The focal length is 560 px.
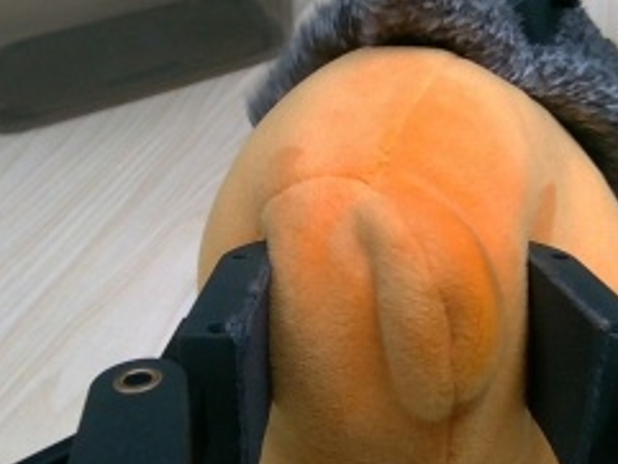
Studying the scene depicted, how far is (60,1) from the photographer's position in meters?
0.29

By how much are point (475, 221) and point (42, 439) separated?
17.1 cm

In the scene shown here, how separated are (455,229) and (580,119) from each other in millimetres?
79

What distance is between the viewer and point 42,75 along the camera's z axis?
309mm

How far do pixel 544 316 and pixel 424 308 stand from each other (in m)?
0.02

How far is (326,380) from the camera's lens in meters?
0.09

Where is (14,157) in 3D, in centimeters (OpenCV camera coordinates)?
(-15.8, -4.0, 30.7)

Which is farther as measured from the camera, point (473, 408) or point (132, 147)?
point (132, 147)

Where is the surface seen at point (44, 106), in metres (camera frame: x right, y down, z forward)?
(-0.148, -0.071, 0.322)

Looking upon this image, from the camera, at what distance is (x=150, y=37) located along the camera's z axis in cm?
31.6

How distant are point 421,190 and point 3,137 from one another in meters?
0.31

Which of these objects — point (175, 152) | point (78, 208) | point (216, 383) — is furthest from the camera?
point (175, 152)

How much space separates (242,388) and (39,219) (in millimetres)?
234

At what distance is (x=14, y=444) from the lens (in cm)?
19.0

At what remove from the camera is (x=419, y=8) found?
0.403ft

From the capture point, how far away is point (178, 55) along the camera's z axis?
0.33 metres

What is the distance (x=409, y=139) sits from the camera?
9.1 centimetres

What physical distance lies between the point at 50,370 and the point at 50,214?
0.09 metres

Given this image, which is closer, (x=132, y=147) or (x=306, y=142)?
(x=306, y=142)

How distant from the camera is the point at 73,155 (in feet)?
1.00

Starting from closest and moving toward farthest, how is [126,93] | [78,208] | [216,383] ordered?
1. [216,383]
2. [78,208]
3. [126,93]

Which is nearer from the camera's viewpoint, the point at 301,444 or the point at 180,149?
the point at 301,444

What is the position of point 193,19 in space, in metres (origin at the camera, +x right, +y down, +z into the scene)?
(-0.064, -0.120, 0.319)
